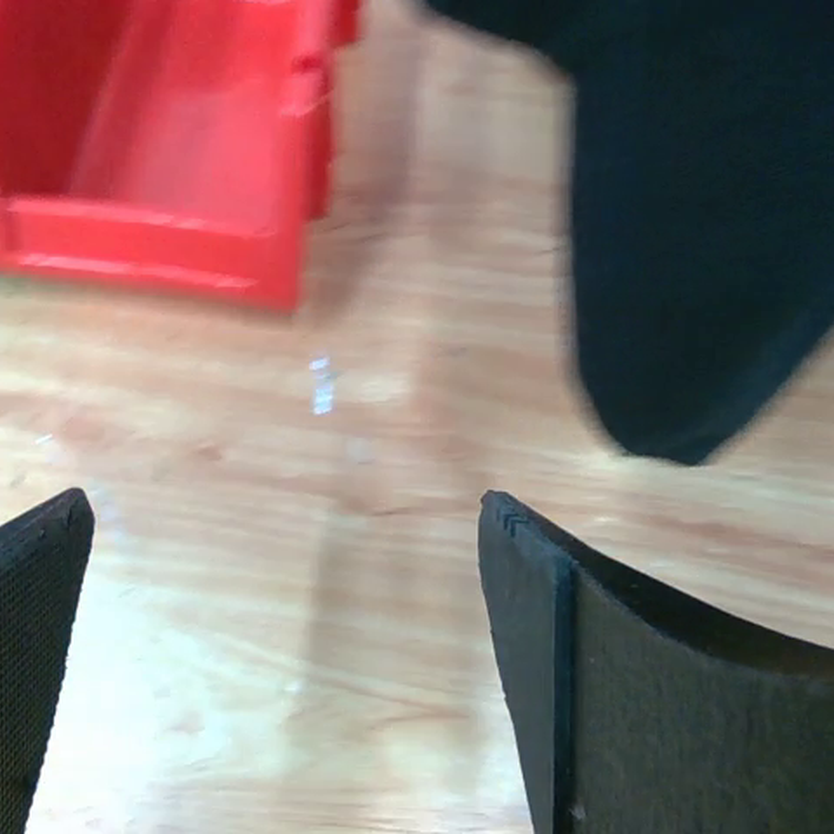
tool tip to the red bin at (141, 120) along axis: 22.0 centimetres
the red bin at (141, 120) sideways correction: 7.0 centimetres left
